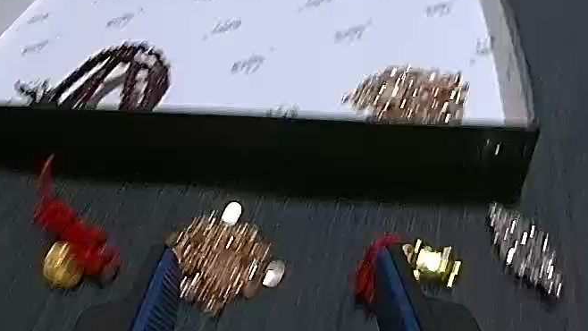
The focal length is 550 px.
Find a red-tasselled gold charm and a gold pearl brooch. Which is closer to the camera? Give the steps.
Red-tasselled gold charm: pixel (71, 247), depth: about 20.1 cm
Gold pearl brooch: pixel (410, 96), depth: about 24.0 cm
Depths: 20.1 < 24.0
Closer to the camera: red-tasselled gold charm
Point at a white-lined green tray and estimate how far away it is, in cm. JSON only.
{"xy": [509, 45], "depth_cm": 24.1}
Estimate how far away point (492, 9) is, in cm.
28.4
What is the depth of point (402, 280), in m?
0.103
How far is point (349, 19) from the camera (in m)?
0.315
